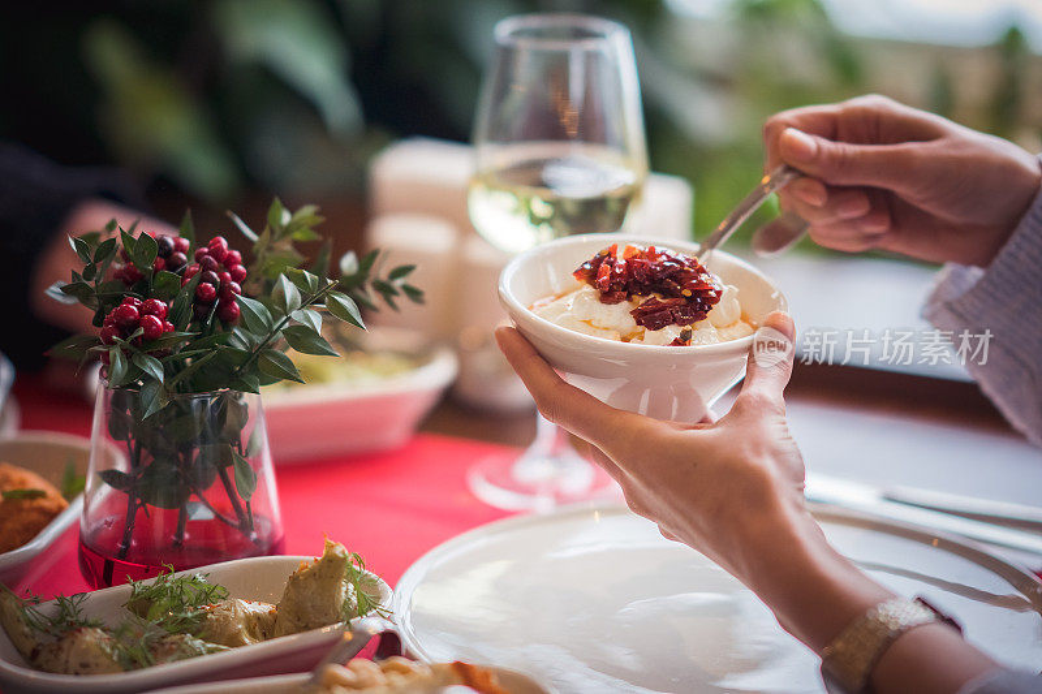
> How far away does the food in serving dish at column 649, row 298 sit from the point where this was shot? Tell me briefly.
0.607 metres.
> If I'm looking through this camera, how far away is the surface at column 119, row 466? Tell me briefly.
Roughly 0.613 metres.
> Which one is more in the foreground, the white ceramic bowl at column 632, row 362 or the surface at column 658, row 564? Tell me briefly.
The white ceramic bowl at column 632, row 362.
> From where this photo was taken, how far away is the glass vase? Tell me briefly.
Roughly 0.605 metres.
